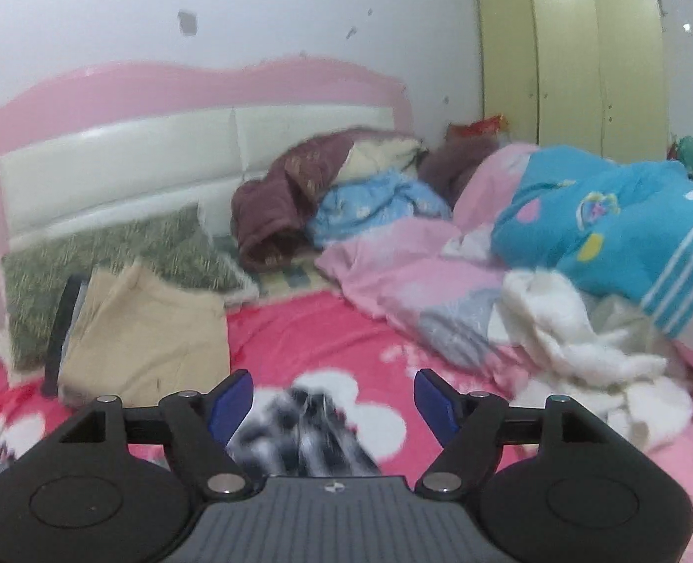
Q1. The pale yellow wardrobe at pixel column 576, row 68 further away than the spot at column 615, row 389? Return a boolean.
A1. True

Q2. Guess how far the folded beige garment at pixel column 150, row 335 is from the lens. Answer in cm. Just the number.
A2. 50.1

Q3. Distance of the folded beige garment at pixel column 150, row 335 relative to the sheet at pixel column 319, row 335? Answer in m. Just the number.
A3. 0.284

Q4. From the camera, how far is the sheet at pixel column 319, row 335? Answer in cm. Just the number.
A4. 63.8

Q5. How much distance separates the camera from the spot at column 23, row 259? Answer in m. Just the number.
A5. 0.502

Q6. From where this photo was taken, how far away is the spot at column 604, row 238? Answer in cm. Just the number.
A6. 48.3

